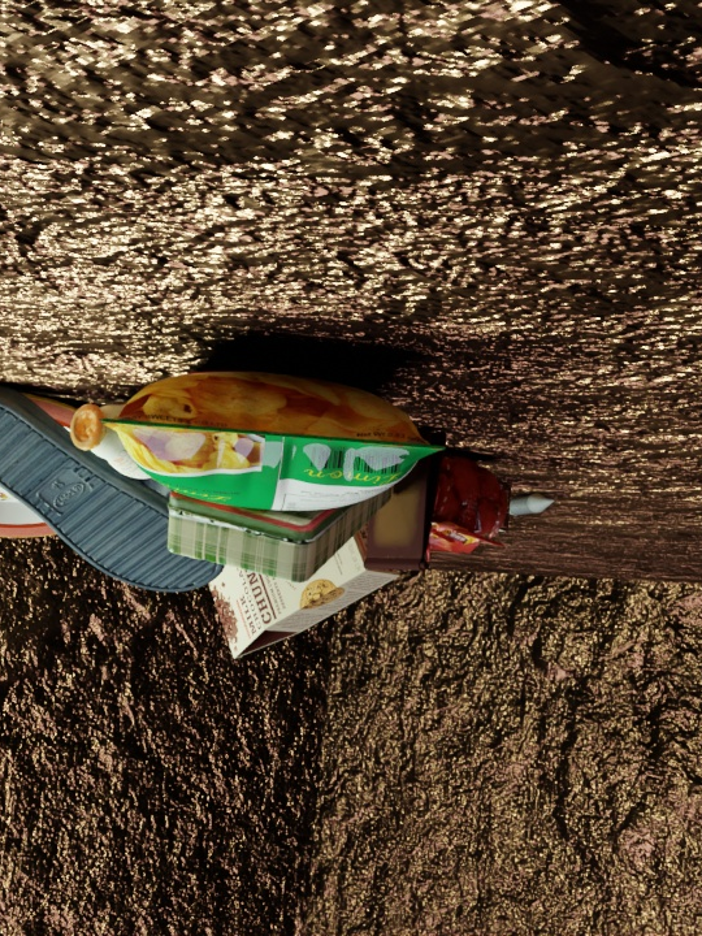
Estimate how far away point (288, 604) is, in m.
1.238
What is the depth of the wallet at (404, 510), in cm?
99.1
